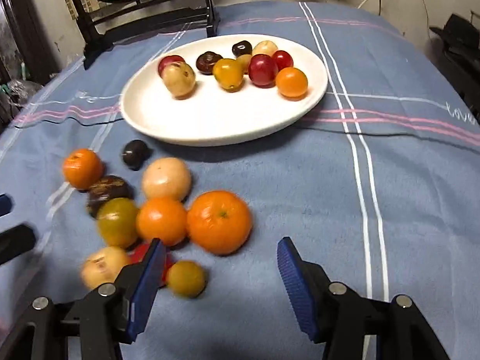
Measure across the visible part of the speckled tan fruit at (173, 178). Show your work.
Physical size ≈ 4.3 cm
Edge pixels: (142, 177), (191, 179)
Size in pixels = sqrt((191 - 142)^2 + (179 - 177)^2) = 49 px
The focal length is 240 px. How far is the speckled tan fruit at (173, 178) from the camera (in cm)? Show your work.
Distance = focal length * physical size / size in pixels = 240 * 4.3 / 49 = 21.1 cm
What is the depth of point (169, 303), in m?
0.153
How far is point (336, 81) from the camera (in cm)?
26.6
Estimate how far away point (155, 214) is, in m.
0.165
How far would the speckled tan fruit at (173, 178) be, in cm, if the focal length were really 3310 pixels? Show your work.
Distance = focal length * physical size / size in pixels = 3310 * 4.3 / 49 = 290.5 cm
